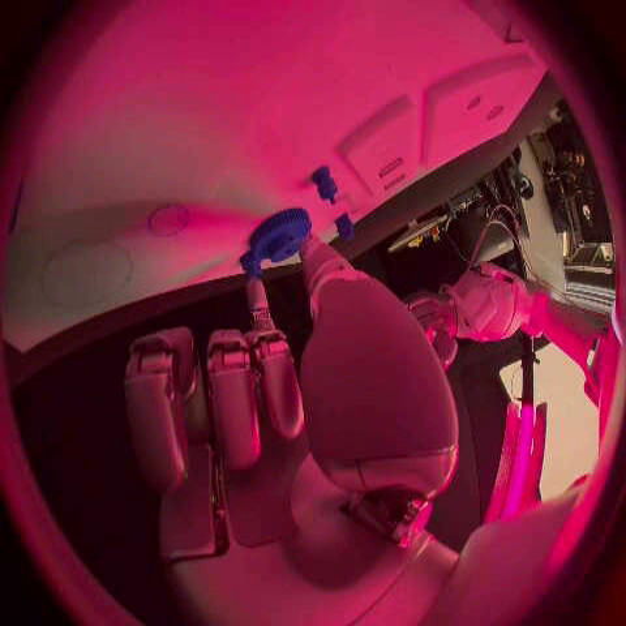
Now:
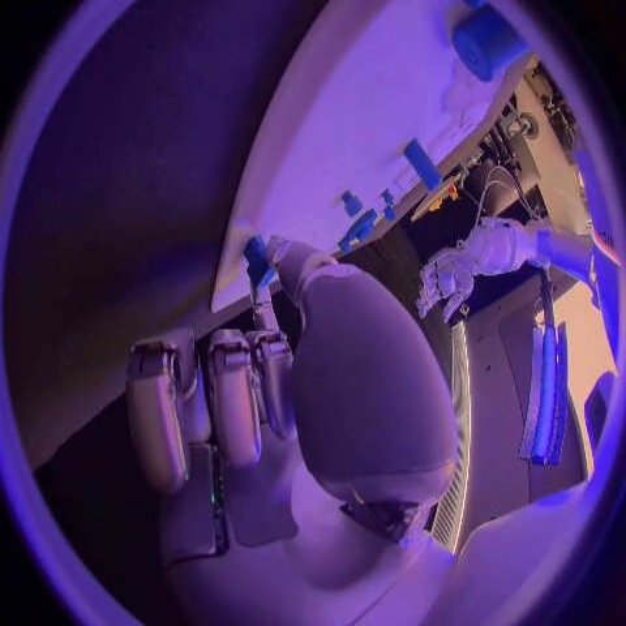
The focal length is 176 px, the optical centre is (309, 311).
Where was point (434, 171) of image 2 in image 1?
moved
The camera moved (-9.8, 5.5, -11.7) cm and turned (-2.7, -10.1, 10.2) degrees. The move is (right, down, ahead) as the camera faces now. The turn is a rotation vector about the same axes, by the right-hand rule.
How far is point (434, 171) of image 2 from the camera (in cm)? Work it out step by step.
Match in image 1: it moved, so can't triangulate
Estimated depth ≈ 10.3 cm
